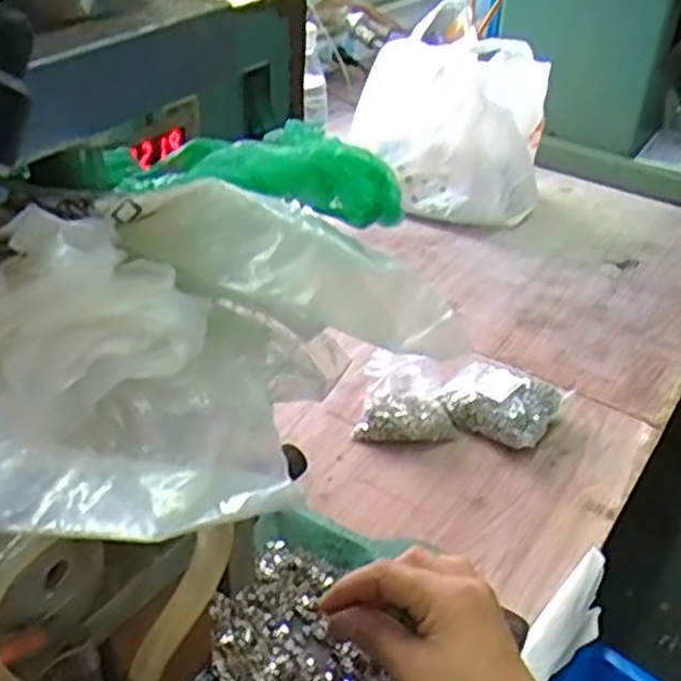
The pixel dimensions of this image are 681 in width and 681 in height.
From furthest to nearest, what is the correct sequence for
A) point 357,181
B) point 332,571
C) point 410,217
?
point 410,217 > point 332,571 > point 357,181

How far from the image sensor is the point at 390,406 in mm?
668

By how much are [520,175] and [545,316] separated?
0.738ft

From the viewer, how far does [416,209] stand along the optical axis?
3.230 ft

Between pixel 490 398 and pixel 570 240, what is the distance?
37.3 cm

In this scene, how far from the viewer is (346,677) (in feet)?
1.418

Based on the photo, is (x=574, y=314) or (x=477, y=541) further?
(x=574, y=314)

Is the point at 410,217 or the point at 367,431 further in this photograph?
the point at 410,217

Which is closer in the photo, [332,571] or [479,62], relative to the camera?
[332,571]

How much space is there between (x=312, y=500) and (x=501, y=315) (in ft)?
1.025

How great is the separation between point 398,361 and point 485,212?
38.4cm

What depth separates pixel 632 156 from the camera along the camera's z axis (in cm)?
104.7

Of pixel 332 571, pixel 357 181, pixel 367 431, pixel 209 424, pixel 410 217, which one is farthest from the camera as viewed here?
pixel 410 217

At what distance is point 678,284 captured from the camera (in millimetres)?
912

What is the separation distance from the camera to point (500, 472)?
0.648 metres

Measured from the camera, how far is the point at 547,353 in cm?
78.0

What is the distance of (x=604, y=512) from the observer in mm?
625

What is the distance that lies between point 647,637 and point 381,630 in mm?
1180

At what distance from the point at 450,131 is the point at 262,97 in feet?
2.226

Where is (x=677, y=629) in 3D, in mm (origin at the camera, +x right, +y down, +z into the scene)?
(588, 505, 1377)

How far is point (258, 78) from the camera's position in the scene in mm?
296

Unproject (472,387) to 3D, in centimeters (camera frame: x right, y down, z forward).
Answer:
(11.4, 4.0, 68.6)

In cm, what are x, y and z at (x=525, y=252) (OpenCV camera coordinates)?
(22.1, -10.5, 95.2)
